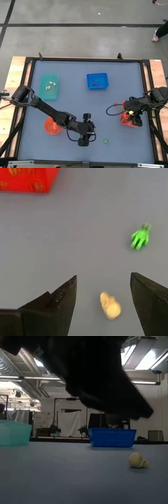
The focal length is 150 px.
Is it the case that the cream trinket at (109, 305) lies farther from the camera than the point at (39, 261)? Answer yes or no. No
Give me the depth of the point at (17, 280). Answer in inches. 6.5 inches
Looking at this photo, what's the depth of the point at (72, 178)? Answer in inches. 10.1 inches
Which one is more in the foreground, the point at (112, 272) or the point at (89, 231)? The point at (112, 272)
Compute the depth of the point at (111, 205) in camera coordinates. Answer in inches. 8.6 inches
